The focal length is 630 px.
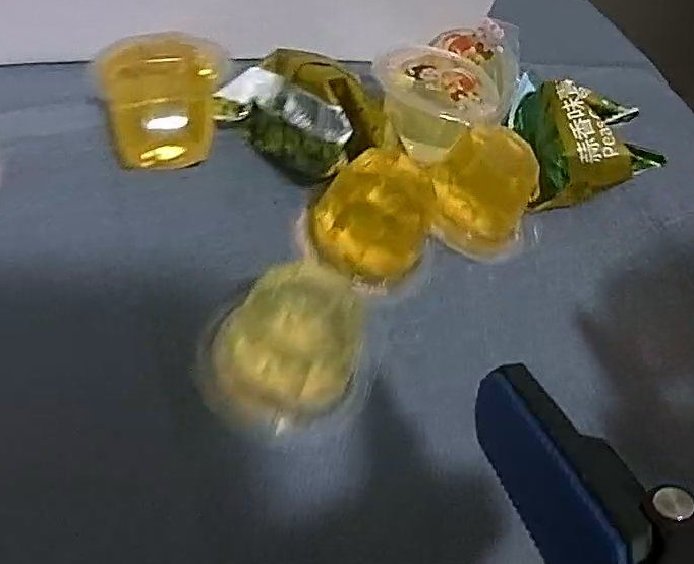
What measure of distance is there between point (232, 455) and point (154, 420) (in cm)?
2.1

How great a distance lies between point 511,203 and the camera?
20.4 centimetres

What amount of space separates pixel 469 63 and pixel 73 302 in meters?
0.163

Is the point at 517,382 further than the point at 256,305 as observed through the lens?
No

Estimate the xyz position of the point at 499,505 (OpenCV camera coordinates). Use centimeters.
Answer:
(4.4, 6.2, 16.3)

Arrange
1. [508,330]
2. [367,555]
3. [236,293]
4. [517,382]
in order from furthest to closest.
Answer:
[508,330] > [236,293] > [367,555] > [517,382]

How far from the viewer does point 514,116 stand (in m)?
0.245

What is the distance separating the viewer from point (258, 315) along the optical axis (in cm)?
14.8

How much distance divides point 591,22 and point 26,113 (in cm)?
34.0

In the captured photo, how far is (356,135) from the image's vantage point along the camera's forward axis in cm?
18.0

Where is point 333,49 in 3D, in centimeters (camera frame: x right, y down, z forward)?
(-0.4, -9.5, 24.5)

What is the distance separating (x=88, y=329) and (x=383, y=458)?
0.085 meters

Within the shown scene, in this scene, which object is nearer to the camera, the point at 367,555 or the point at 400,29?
the point at 367,555

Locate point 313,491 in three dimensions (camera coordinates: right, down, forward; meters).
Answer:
(-0.007, 0.053, 0.151)

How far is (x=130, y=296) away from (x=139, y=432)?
40mm

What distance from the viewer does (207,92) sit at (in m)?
0.182

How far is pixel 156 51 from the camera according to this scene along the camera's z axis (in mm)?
175

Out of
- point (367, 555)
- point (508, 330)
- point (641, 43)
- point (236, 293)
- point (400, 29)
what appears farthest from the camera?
point (641, 43)

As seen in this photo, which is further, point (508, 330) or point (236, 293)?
point (508, 330)

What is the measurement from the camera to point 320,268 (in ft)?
0.623

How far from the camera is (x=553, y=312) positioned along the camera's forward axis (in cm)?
20.8

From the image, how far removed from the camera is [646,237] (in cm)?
24.8

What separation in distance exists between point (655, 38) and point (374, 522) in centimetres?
110.2
